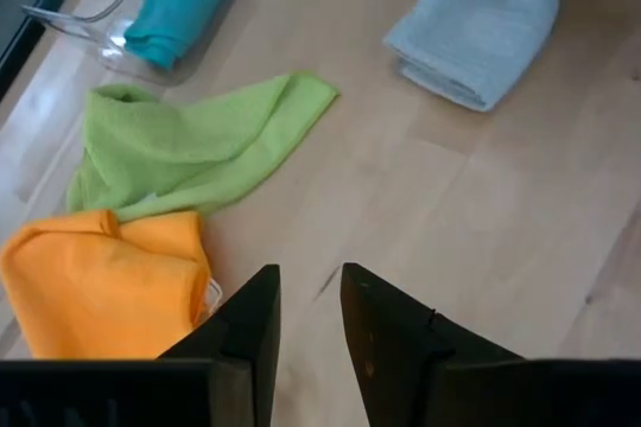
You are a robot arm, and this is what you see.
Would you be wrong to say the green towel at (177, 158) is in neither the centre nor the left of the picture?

Yes

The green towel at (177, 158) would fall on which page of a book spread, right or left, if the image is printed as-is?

Left

